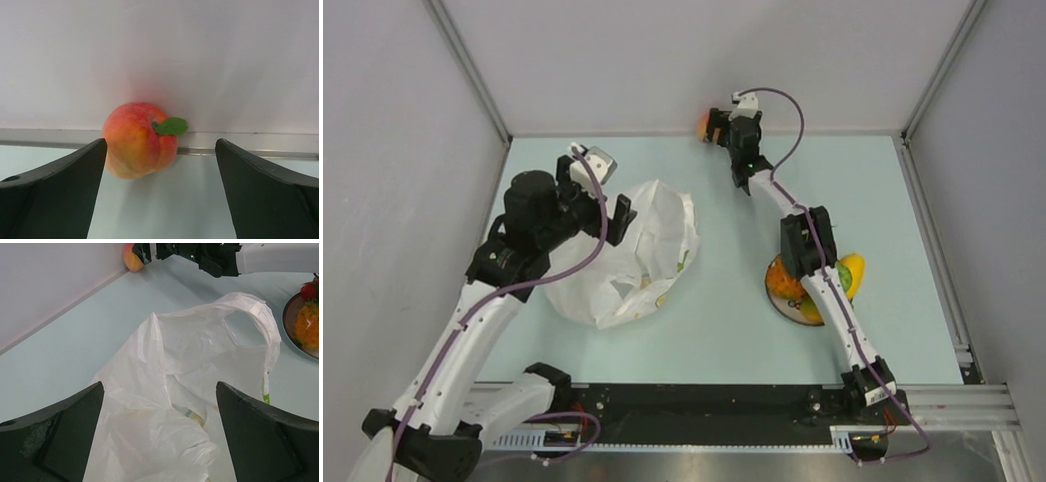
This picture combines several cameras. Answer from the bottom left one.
**Question:** How much does the wrist need to advance for the fingertips to be even with the bag @ 189,407? Give it in cm.
**Answer:** I'd say 10.7cm.

**Question:** How far is the strawberry @ 308,290 from the end of the gripper fingers? Give it in cm.
**Answer:** Estimated at 43.4cm.

**Question:** Check whether the bag @ 189,407 lies right of the TCP.
**Answer:** yes

